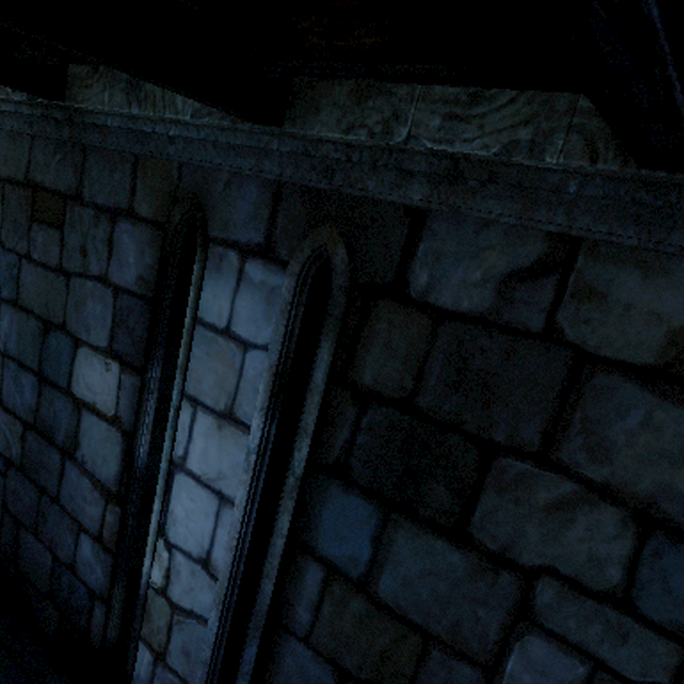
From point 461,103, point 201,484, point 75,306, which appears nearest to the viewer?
point 461,103

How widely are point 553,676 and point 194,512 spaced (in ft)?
6.76

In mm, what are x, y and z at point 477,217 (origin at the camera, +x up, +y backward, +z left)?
(469, -2350, -509)

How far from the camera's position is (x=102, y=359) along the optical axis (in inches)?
148

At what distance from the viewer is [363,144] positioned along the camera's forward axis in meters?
2.48

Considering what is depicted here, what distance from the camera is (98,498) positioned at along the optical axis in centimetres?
386

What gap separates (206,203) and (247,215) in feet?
1.04

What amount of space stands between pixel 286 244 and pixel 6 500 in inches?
147

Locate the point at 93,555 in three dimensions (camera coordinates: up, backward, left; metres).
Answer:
(-1.59, -3.92, 1.86)

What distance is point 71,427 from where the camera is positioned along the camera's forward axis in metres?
4.00

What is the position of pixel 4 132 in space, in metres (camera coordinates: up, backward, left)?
(1.62, -4.34, 2.64)

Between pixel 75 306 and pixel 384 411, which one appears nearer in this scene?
pixel 384 411

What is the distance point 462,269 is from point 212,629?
252 cm

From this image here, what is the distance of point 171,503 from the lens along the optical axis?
11.1 ft

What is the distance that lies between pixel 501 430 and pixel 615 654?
896 millimetres

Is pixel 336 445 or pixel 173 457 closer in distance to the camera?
pixel 336 445

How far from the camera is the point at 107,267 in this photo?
12.1 feet

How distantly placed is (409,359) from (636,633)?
1305mm

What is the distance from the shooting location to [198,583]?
130 inches

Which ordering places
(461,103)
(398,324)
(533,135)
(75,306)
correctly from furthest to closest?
(75,306) → (398,324) → (461,103) → (533,135)

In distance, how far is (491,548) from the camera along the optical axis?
2.33m

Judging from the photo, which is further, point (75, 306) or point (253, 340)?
point (75, 306)

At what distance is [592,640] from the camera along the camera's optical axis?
2129mm
